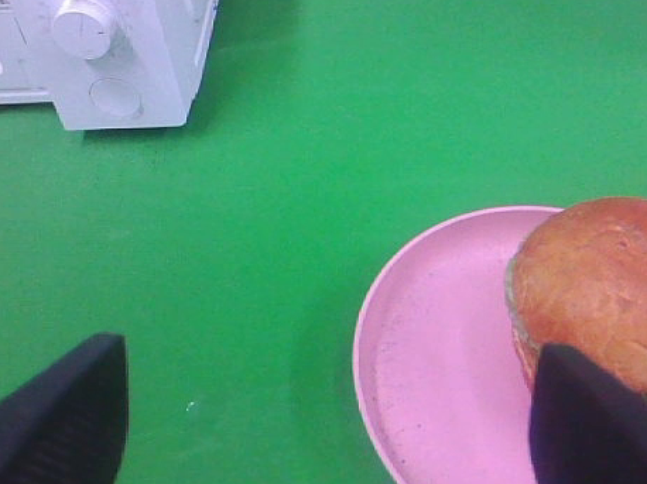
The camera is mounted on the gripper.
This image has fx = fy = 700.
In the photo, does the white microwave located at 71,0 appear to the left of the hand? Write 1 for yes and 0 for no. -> 1
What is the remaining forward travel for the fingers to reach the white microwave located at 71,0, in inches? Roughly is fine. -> 14 in.
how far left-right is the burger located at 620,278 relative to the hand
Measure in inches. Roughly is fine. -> 5 in right.
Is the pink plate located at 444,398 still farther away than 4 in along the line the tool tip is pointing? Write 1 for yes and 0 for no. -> 1
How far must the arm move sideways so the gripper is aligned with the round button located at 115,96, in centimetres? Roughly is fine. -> 15 cm left.
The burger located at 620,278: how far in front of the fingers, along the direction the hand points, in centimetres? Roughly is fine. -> 17 cm.
